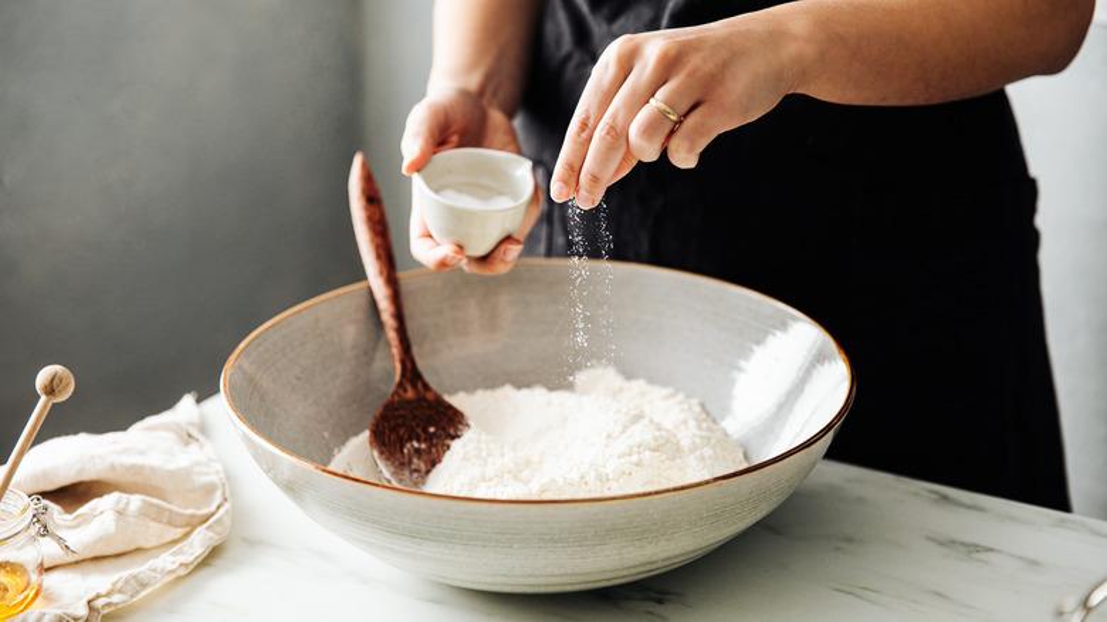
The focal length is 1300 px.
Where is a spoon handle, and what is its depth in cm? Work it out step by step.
Position in the image: (381, 266)
Edge pixels: (355, 155), (409, 382)
Span in the image = sqrt((409 - 355)^2 + (382 - 155)^2) = 233 px
Physical span ≈ 15.2 cm
Depth = focal length * physical span / span in the image = 1300 * 15.2 / 233 = 84.8 cm
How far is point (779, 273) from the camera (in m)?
0.933
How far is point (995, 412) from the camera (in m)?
0.933
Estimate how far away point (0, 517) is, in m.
0.648
